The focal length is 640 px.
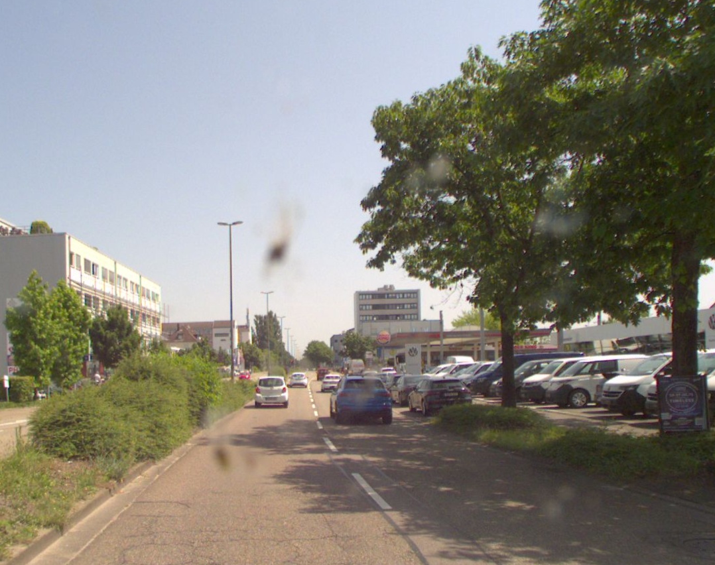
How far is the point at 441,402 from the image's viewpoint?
79.6ft

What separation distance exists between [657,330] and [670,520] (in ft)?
136

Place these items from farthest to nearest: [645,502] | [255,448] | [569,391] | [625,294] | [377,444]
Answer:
[569,391], [377,444], [255,448], [625,294], [645,502]

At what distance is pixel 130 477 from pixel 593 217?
31.7 ft

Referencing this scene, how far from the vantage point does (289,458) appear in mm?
12096

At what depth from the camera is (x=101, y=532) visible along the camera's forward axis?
5.93 meters

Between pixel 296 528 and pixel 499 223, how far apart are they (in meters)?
12.2

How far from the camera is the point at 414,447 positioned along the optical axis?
14.7 meters

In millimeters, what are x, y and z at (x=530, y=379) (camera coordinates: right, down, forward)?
(7357, 4370, 30063)

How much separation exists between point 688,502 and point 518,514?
2377mm

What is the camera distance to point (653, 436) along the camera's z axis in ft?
36.2

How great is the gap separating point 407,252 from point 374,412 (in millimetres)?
6327

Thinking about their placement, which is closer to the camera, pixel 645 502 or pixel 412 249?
pixel 645 502

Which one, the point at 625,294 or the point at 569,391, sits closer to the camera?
the point at 625,294

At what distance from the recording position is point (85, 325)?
39.9m

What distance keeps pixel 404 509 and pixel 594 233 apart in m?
6.57

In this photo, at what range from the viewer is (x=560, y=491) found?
9284 millimetres

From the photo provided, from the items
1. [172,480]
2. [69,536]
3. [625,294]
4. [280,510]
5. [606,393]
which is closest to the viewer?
[69,536]

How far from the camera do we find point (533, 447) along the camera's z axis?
13517 mm

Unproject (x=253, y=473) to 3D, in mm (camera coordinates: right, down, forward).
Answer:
(-1721, 3086, 10109)

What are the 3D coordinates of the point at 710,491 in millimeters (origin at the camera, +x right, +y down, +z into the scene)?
(4599, 2801, 9306)

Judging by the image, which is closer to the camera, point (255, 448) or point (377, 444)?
point (255, 448)

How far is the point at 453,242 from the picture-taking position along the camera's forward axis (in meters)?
20.3
